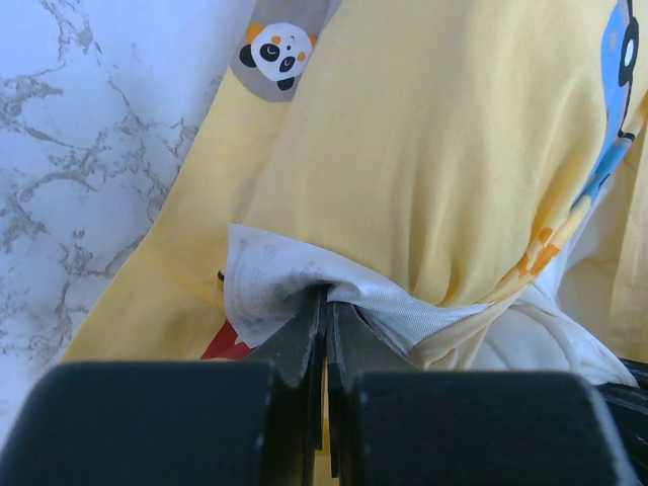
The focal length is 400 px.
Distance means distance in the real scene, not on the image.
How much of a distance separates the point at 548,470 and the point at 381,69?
11.5cm

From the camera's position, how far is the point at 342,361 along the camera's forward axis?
0.251 feet

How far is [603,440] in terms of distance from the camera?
29mm

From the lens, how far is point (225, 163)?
14.7 cm

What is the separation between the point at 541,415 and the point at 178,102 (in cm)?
18.9

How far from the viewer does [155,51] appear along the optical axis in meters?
0.176

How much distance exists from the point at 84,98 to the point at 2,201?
50 mm

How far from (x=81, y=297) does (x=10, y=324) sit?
22 millimetres

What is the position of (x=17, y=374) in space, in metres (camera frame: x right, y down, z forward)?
(-0.105, 0.044, 0.133)

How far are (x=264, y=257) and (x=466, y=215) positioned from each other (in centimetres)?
6.3

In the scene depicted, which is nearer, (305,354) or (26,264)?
(305,354)

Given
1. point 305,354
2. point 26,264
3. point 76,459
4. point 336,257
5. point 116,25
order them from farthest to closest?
1. point 116,25
2. point 26,264
3. point 336,257
4. point 305,354
5. point 76,459

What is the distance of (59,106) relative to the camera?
0.150 metres

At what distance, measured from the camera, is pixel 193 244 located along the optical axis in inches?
5.55

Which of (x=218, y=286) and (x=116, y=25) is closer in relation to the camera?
(x=218, y=286)

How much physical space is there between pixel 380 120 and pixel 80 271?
0.122 metres

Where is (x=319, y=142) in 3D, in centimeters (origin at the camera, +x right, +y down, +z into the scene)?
(-0.3, -3.1, 12.1)

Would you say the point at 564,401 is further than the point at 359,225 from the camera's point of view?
No

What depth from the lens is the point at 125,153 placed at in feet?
0.535

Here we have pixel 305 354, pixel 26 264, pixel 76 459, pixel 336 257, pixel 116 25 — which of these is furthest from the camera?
pixel 116 25

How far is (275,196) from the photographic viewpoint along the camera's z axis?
0.123 metres

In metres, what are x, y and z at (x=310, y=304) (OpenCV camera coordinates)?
(-0.006, 0.017, 0.117)

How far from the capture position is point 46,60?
149mm
